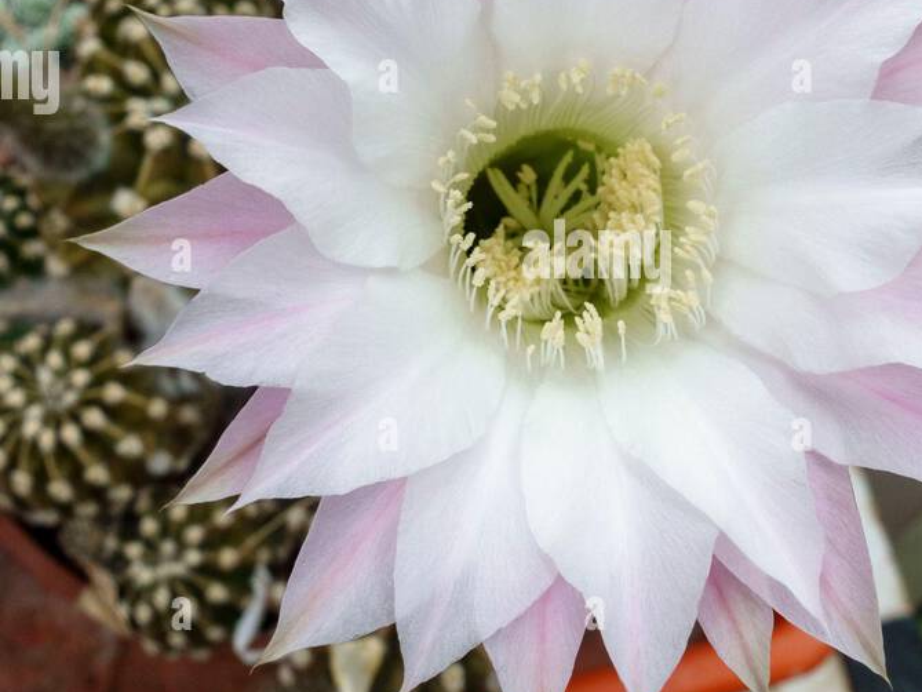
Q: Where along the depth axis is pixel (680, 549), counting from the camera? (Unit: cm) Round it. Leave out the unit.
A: 23
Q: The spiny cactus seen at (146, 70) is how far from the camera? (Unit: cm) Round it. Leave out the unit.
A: 28
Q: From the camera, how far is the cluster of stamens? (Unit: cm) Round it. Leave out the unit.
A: 27
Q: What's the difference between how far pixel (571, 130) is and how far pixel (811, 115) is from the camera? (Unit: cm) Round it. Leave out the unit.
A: 4
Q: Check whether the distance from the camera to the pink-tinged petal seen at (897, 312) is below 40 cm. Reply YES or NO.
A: YES
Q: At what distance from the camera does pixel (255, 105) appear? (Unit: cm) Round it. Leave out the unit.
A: 21
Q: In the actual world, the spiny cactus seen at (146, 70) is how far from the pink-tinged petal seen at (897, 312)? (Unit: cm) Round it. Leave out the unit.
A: 12
